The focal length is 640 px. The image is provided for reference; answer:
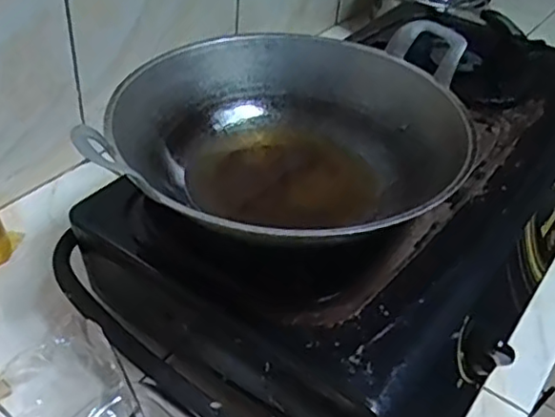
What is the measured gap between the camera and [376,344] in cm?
49.1

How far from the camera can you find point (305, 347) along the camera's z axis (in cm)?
48.9

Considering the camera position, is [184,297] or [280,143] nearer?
[184,297]

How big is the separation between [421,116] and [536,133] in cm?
47.1

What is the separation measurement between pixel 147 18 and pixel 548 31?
3.215 ft

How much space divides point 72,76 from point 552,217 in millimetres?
562

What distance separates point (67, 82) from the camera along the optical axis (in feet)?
2.432

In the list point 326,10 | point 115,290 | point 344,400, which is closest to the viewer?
point 344,400

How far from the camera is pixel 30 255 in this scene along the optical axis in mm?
710

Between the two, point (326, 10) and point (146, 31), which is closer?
point (146, 31)

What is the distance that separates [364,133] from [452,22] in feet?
1.486

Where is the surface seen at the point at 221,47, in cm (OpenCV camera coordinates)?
(-5.5, -15.8, 63.0)

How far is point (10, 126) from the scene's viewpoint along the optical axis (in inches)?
27.86

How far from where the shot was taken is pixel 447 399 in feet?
1.678

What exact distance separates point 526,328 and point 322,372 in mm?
305

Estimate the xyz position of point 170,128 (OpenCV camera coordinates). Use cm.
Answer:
(-10.0, -7.5, 59.8)

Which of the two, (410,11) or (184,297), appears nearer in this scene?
(184,297)

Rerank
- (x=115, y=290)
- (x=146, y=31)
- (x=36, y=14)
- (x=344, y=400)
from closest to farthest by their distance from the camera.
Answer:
(x=344, y=400) < (x=115, y=290) < (x=36, y=14) < (x=146, y=31)

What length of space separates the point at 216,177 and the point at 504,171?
307mm

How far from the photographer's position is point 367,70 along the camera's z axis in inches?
25.05

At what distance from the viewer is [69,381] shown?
1.876ft

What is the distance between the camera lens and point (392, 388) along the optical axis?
18.49 inches

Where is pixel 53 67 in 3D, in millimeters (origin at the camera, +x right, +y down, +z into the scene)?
(-252, -159, 722)
